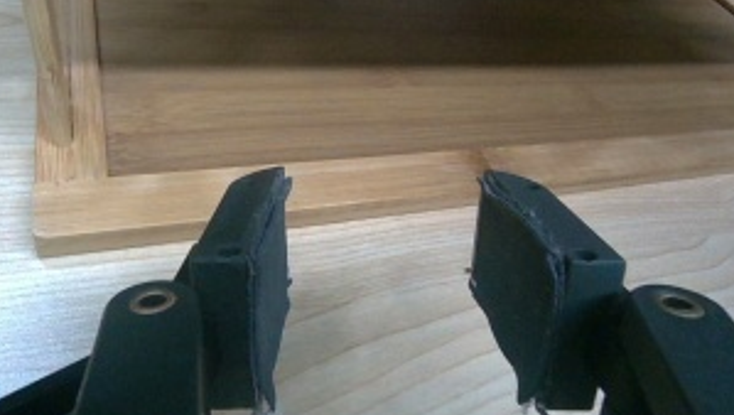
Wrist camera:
Let me know the depth of the bottom shelf at (428, 111). (in centimeters)
~22.7 centimeters
For this image, determine the depth of the surface at (460, 33). (in centimeters)
~27.6 centimeters
Estimate the distance between the camera and the surface at (686, 146). (in centimeters)
~25.4 centimeters
For the surface at (443, 84) and the surface at (362, 413), whose distance to the camera is larger?
the surface at (443, 84)
How far back from the lens is the surface at (359, 87) in centimeters?
~22.5 centimeters
What's the range from the camera to the surface at (376, 369) in centimeters?
~15.2 centimeters
Quick one: depth of the surface at (472, 313) in centimeters?
~17.4 centimeters
